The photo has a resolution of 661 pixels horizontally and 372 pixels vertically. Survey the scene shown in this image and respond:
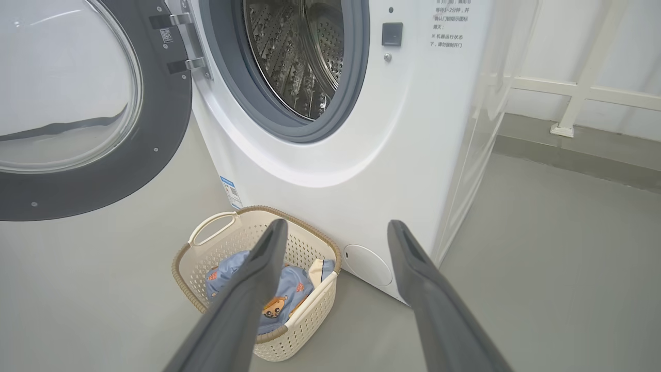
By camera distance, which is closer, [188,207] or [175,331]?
[175,331]

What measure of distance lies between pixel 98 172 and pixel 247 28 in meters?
0.386

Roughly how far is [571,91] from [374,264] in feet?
3.100

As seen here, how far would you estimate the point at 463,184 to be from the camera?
1.287 feet

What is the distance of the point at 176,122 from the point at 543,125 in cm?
121.3

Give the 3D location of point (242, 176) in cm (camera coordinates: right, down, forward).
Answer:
(-21.2, -7.1, 61.7)

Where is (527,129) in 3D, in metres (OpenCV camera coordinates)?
(0.742, -0.287, 0.932)

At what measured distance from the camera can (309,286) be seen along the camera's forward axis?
0.444 meters

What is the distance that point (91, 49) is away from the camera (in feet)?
1.273

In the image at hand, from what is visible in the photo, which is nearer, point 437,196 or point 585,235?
point 437,196

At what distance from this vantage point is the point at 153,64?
17.12 inches

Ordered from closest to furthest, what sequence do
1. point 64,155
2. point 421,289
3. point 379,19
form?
point 421,289 → point 379,19 → point 64,155

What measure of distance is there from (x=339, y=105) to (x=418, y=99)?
4.80 inches

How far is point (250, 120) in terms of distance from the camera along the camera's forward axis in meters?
0.504

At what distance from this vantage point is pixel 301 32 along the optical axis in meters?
0.686

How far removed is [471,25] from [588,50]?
0.963m

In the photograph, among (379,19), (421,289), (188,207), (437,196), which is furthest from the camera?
(188,207)

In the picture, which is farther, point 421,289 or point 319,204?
point 319,204

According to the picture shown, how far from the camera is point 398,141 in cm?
30.9

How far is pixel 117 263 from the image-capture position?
0.660 metres

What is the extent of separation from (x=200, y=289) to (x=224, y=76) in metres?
0.407

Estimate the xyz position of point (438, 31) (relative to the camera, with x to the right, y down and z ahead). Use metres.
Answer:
(0.098, -0.158, 0.226)

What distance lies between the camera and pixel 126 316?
539mm
